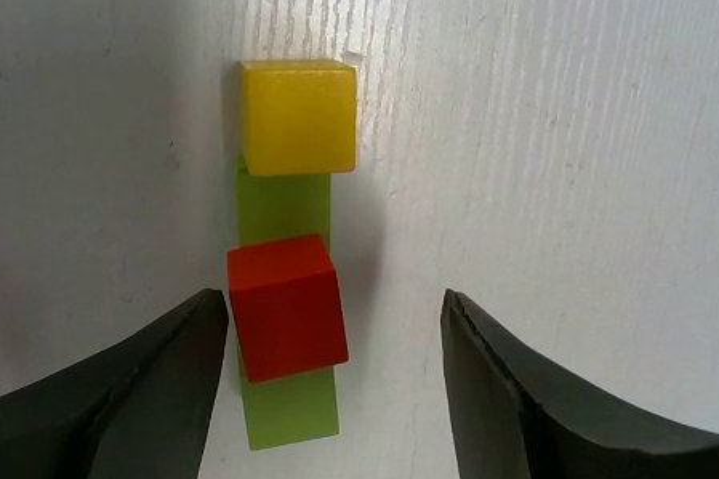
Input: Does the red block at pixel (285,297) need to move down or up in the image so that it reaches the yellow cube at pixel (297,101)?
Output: Up
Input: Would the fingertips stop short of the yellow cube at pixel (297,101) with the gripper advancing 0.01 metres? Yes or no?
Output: Yes
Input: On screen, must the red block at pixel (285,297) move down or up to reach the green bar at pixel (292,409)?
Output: Down
